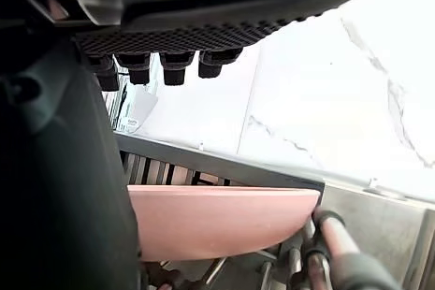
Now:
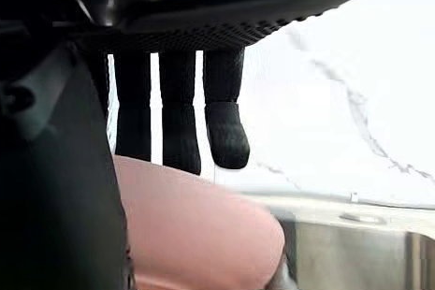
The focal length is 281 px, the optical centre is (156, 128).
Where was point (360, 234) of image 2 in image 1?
[383, 205]
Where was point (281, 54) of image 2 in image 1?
[329, 35]
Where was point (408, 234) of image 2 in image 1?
[427, 211]
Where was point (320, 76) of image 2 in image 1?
[364, 62]
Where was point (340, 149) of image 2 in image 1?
[368, 136]
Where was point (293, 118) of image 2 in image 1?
[328, 100]
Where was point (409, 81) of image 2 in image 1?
out of view
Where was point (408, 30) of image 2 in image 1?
out of view
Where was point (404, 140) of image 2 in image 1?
[434, 137]
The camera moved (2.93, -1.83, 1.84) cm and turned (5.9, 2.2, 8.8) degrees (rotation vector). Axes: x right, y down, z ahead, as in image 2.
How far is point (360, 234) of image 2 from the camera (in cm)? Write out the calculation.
In image 1: (383, 205)
Lens distortion: small
With the camera's turn undone = (383, 205) rotated by (-5.9, -2.2, -8.8) degrees = (383, 199)
Parallax in y = 199 − 234 = -35 px
Pixels from centre = 199 − 128 = 71 px
Depth = (focal length × move down − pixels from centre × move ahead) ÷ parallax = (281 × (-1.83) − 71 × 1.84) ÷ (-35) = (-514.23 − 130.64) ÷ (-35) = -644.87 ÷ (-35) = 18.4 cm
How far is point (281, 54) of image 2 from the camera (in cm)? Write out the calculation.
In image 1: (329, 35)
Lens distortion: small
With the camera's turn undone = (329, 35) rotated by (-5.9, -2.2, -8.8) degrees = (296, 45)
Parallax in x = 296 − 281 = 15 px
Pixels from centre = 296 − 156 = 140 px
Depth = (focal length × move right − pixels from centre × move ahead) ÷ parallax = (281 × 2.93 − 140 × 1.84) ÷ 15 = (823.33 − 257.6) ÷ 15 = 565.73 ÷ 15 = 37.7 cm
